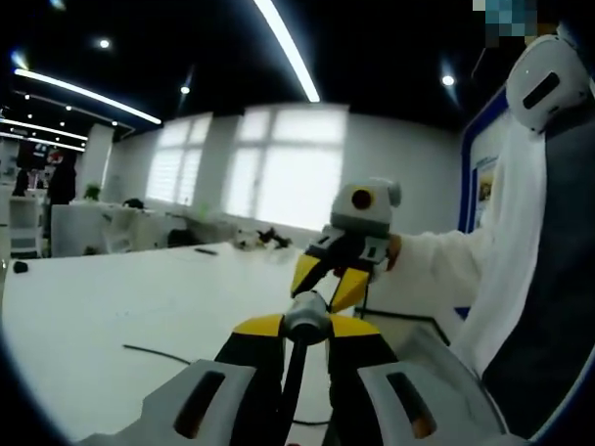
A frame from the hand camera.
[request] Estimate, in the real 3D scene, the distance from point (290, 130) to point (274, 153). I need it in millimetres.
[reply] 375 millimetres
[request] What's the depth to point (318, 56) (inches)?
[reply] 71.0 inches
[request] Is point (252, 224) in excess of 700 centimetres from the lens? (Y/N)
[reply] N
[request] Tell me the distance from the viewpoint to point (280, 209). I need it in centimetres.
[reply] 261.6 centimetres
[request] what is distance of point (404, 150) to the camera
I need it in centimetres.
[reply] 217.8 centimetres
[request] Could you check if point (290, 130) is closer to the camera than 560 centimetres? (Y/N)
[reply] Y
